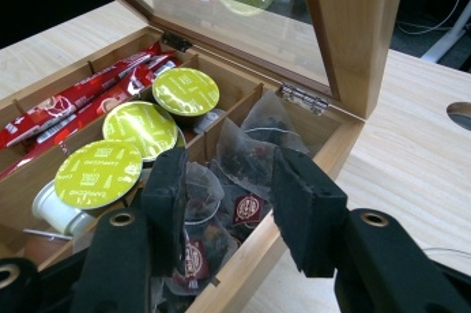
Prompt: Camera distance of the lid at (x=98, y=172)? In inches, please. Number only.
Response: 6.9

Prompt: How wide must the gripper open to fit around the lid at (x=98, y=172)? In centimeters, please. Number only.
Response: 5.2

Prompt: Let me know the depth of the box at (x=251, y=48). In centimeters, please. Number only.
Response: 22.6

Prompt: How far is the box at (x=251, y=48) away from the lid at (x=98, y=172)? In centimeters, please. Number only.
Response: 14.3

